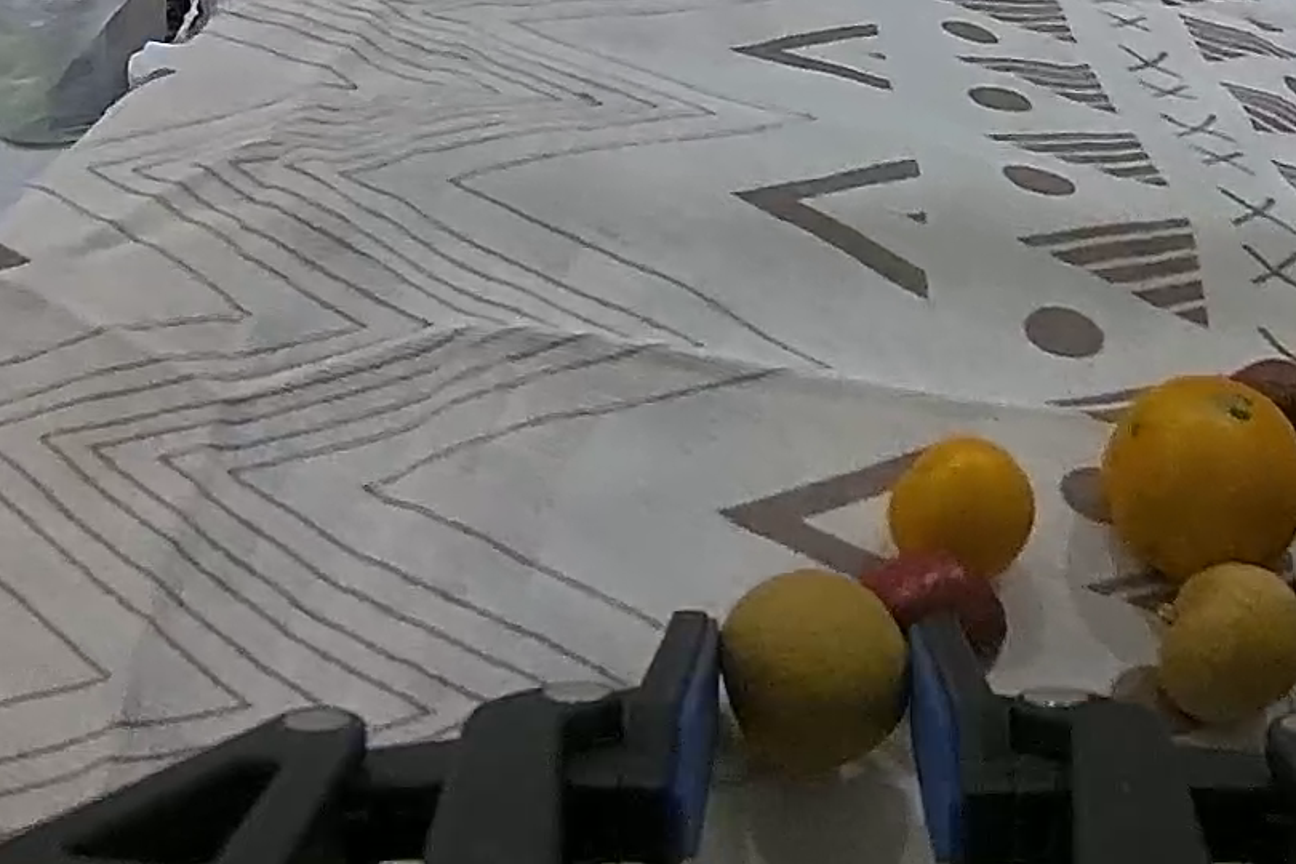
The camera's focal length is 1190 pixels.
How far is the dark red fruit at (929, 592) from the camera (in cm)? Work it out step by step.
True span ~ 2.3 cm
Endpoints: (872, 567), (1007, 628)
Span in pixels = sqrt((1007 - 872)**2 + (628 - 567)**2) = 148 px
Depth = focal length * true span / span in pixels = 1190 * 2.3 / 148 = 18.5 cm
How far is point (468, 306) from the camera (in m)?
0.227
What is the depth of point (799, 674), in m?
0.141
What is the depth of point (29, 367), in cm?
18.9
